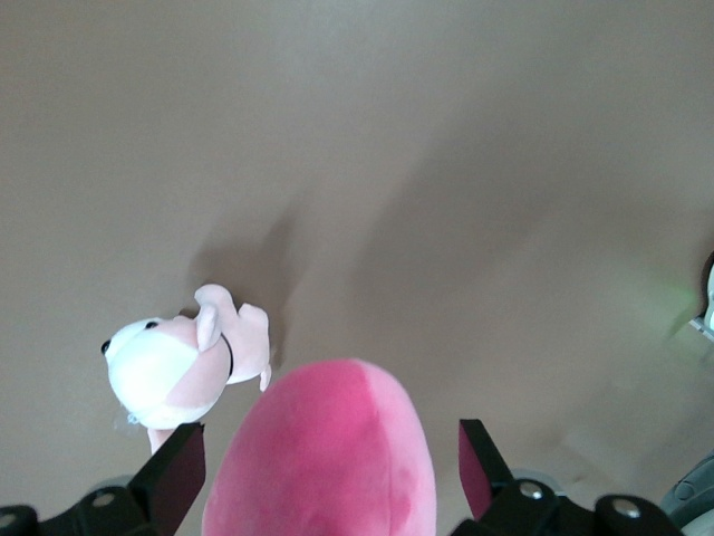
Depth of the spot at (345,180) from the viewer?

50.2 cm.

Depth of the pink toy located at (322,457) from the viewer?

24.5 cm.

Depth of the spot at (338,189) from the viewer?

50.5 cm.

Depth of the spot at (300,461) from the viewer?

24.4 cm.

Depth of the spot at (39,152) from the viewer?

46.5 cm.

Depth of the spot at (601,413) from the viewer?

63.9 cm.

